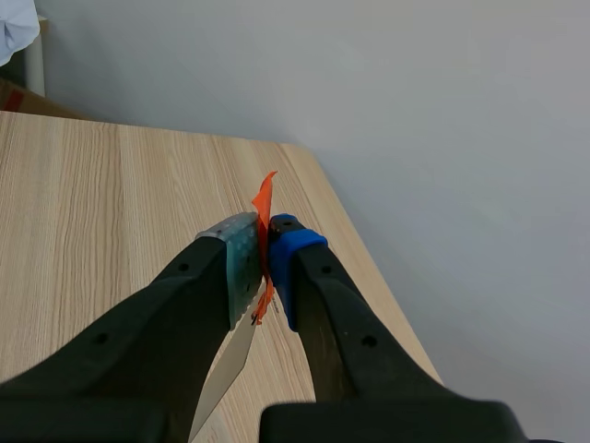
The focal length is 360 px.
How far is pixel (371, 22) from me, looking through this camera, in centimetres? about 63.1 cm
Give me the depth of pixel (52, 314). [centimetres] about 38.0 cm
Along the viewing direction, how far away is pixel (512, 295), in centimetres? about 91.8 cm
Pixel (556, 53) is how far from the camera, in centimetres? about 59.3 cm
is pixel (567, 408) nearer to camera compared to pixel (293, 40)
Reply YES or NO. NO
what depth is pixel (331, 190) at
[centimetres] about 74.2 cm
